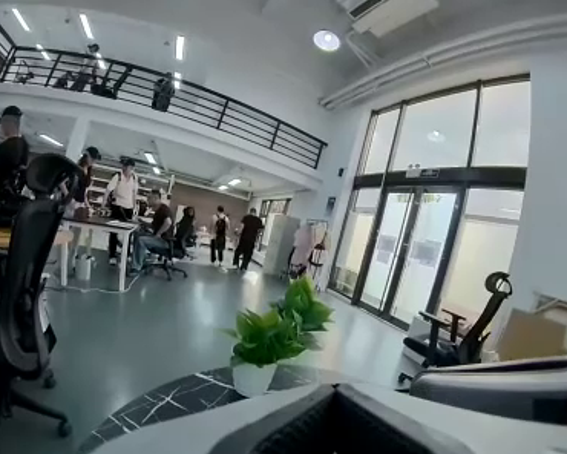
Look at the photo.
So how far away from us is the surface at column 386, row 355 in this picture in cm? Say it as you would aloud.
two hundred twenty centimetres
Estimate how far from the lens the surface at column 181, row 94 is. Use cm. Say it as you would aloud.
four hundred forty-four centimetres
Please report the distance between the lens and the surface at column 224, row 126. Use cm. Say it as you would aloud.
four hundred eighty-five centimetres
